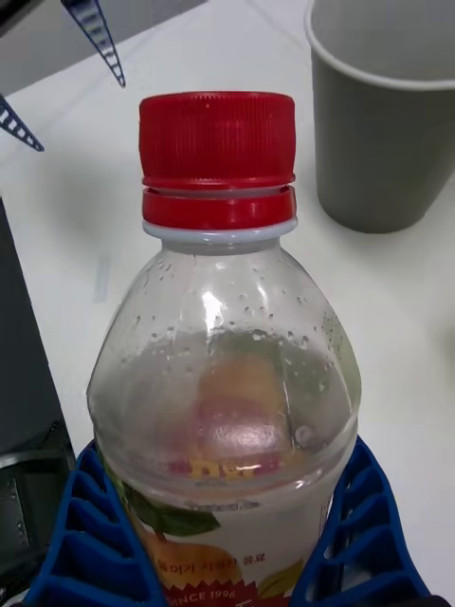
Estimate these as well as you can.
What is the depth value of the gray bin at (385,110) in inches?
12.2
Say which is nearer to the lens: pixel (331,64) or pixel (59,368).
pixel (331,64)
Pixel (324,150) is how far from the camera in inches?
16.4
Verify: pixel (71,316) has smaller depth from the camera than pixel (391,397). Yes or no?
no
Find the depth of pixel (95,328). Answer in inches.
18.9
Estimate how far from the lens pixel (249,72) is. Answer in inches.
26.0
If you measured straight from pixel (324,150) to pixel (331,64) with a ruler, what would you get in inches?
4.5
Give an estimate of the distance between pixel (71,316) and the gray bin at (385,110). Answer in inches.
16.6
